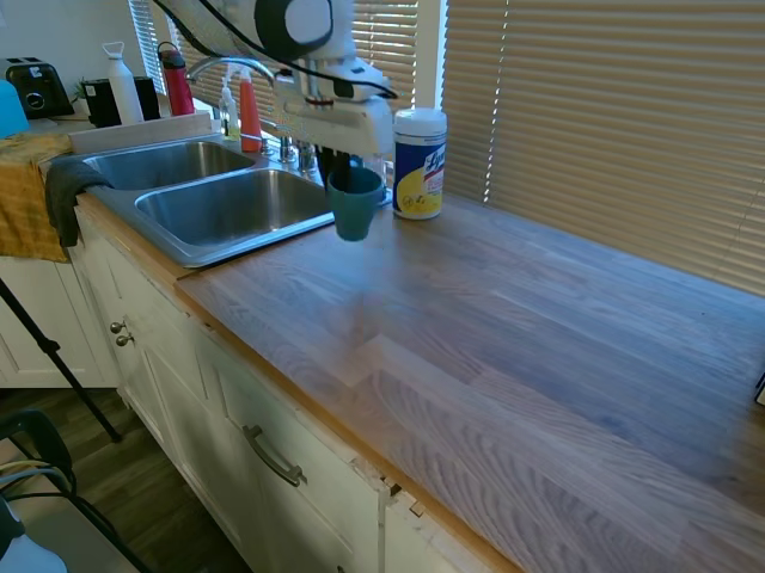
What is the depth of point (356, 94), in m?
0.58
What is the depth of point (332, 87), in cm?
59.2
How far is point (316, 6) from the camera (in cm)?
50.7
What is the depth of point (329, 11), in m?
0.53
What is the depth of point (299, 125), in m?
0.69
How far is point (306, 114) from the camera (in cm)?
67.2
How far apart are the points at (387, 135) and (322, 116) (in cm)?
10.7
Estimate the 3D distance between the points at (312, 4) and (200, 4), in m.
0.13
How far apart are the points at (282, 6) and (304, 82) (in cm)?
12.8
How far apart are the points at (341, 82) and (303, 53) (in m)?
0.07
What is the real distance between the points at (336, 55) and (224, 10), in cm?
13.7
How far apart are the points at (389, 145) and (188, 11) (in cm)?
27.5
